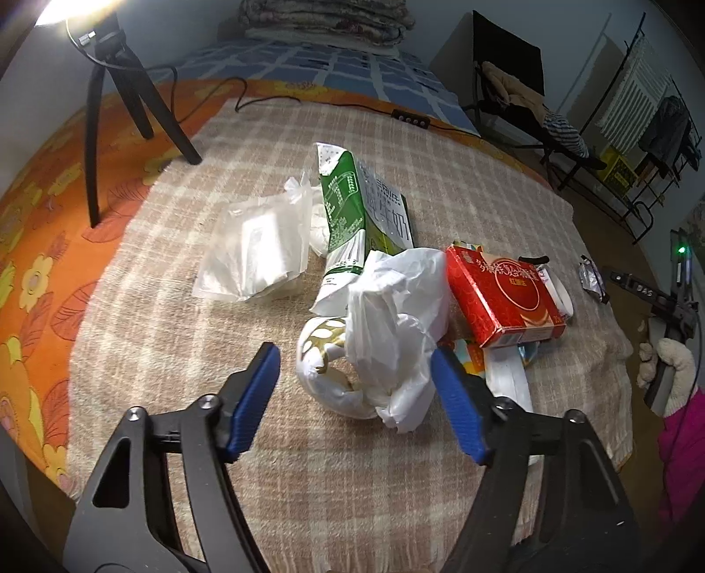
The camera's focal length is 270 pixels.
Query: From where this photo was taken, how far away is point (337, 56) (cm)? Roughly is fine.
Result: 70 centimetres
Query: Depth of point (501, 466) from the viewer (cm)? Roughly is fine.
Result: 5 centimetres
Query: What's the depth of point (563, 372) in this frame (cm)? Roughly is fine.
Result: 21 centimetres
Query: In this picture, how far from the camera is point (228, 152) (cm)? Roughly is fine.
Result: 25 centimetres
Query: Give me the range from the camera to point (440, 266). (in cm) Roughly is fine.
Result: 14 centimetres
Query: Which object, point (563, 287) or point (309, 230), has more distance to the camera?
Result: Point (563, 287)
